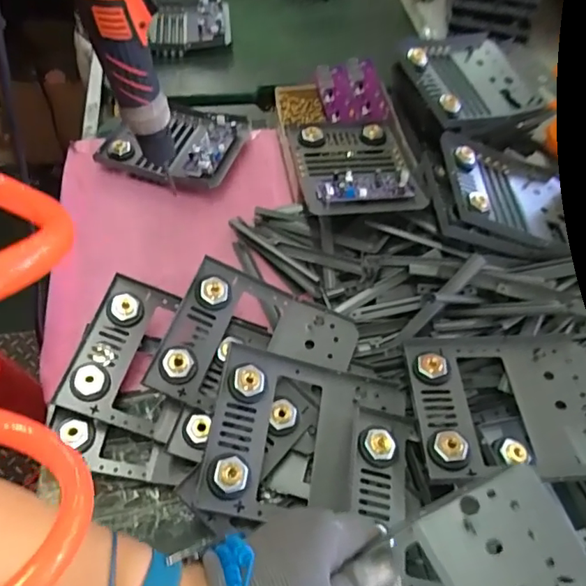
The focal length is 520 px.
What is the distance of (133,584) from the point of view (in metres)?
0.276

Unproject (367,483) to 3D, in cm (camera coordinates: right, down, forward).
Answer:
(6.7, 17.1, 46.3)

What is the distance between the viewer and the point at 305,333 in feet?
1.847

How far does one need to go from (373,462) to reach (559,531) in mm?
172

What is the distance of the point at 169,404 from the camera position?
554 mm

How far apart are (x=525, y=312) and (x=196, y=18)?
2.510 ft

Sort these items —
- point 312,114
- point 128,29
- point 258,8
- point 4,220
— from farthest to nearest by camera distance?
1. point 4,220
2. point 258,8
3. point 312,114
4. point 128,29

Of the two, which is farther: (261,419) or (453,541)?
(261,419)

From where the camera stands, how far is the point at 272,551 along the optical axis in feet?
0.998

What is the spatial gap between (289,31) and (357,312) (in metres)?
0.671

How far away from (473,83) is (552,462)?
518 mm

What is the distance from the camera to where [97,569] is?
0.279 meters

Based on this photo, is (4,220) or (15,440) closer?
(15,440)

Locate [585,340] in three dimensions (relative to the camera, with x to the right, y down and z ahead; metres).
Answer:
(0.324, 0.052, 0.573)

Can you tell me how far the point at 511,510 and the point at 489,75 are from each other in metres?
0.612

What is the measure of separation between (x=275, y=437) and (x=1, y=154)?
5.092 feet

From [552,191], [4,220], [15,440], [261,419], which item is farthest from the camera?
[4,220]

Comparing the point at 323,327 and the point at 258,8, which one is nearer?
the point at 323,327

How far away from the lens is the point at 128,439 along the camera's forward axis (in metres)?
0.536

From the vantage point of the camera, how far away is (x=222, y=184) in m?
0.713

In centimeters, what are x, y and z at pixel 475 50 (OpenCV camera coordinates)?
(25.8, -34.3, 73.3)

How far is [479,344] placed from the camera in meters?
0.547

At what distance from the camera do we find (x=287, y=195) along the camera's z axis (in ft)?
2.392
